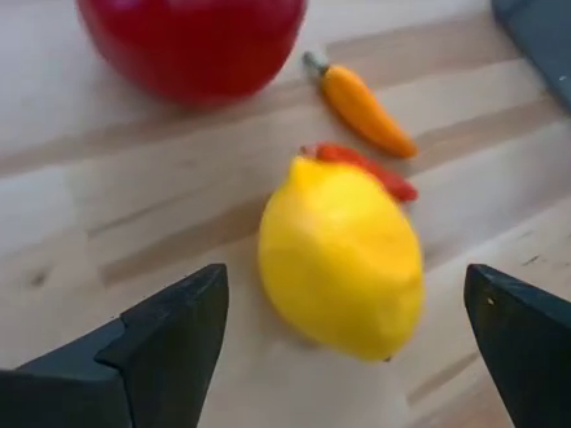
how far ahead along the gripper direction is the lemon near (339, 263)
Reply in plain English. 0.011 m or so.
